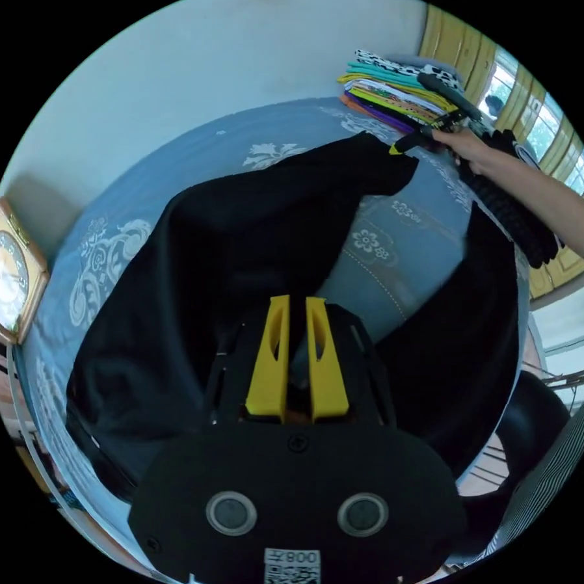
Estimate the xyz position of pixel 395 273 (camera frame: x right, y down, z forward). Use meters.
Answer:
(0.159, -0.031, 0.254)

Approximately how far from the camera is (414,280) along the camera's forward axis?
9.88 inches

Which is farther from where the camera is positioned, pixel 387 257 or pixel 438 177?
pixel 438 177

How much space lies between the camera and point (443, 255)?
0.887ft

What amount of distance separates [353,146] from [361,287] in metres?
0.358

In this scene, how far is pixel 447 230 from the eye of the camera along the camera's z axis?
293mm

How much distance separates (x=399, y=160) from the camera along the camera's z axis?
1.141ft

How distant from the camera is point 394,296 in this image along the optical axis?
0.792 ft

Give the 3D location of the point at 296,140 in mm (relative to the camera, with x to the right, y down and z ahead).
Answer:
(7, -391, 383)

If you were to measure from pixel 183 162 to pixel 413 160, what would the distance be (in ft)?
1.990

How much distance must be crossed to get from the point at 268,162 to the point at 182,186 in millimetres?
191

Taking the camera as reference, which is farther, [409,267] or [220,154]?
[220,154]

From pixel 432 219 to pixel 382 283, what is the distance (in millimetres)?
223

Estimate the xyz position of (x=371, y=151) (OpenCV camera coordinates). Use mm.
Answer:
(185, -340, 341)

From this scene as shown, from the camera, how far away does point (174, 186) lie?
318 millimetres

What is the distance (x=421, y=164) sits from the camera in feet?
1.248

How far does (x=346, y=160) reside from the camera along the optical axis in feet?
1.068

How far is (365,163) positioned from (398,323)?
33.8 cm

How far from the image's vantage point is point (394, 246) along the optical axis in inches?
10.69

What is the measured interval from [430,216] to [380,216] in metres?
0.134
